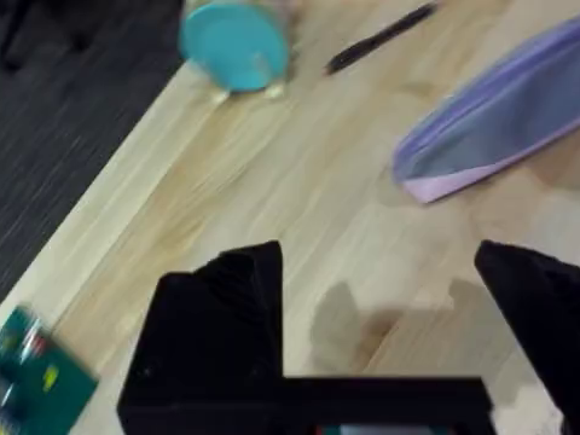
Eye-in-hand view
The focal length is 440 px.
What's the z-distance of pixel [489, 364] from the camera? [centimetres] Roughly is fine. The camera is 38 centimetres from pixel [489, 364].
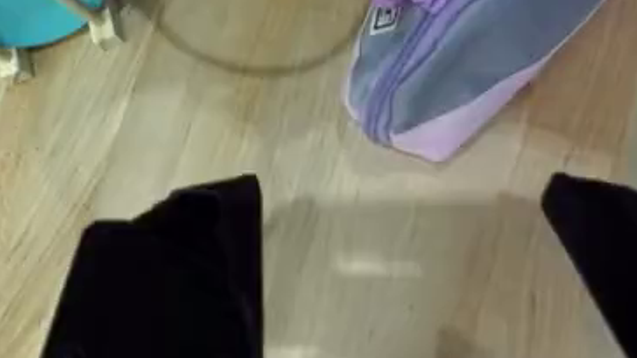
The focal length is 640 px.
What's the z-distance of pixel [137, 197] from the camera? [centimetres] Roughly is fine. The camera is 38 centimetres from pixel [137, 197].
